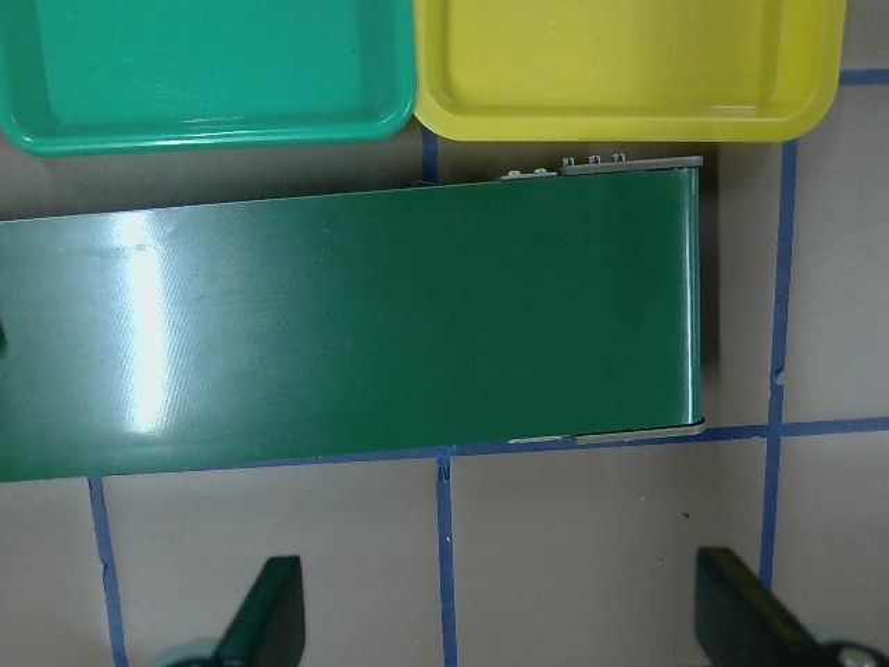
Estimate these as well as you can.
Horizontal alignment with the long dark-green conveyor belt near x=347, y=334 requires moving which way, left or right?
Left
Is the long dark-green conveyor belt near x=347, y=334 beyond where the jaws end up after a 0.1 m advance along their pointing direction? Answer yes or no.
Yes
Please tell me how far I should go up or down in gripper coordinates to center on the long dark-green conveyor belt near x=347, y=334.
Up: 0.038 m
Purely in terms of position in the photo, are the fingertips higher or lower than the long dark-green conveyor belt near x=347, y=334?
Lower
